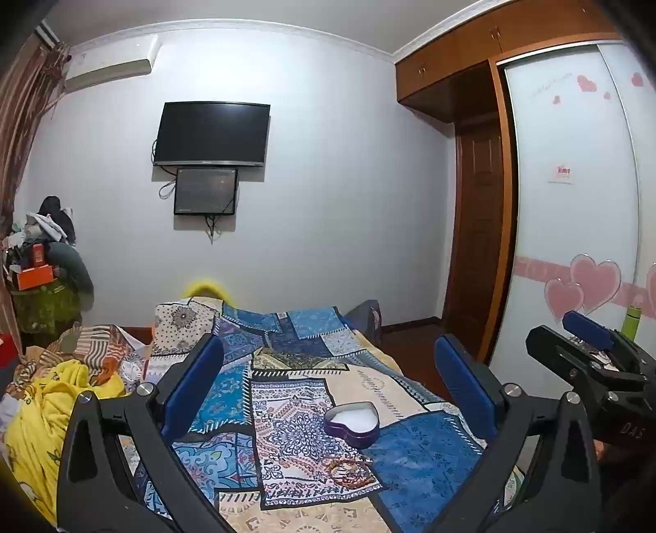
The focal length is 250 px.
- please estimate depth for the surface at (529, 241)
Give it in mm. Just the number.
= 966
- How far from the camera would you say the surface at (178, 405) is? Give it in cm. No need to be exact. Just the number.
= 7
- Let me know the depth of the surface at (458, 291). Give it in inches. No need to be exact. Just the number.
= 83
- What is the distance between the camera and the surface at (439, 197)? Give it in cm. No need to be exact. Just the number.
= 214
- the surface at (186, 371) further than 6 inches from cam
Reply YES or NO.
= NO
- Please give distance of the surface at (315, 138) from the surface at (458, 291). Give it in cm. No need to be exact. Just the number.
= 178
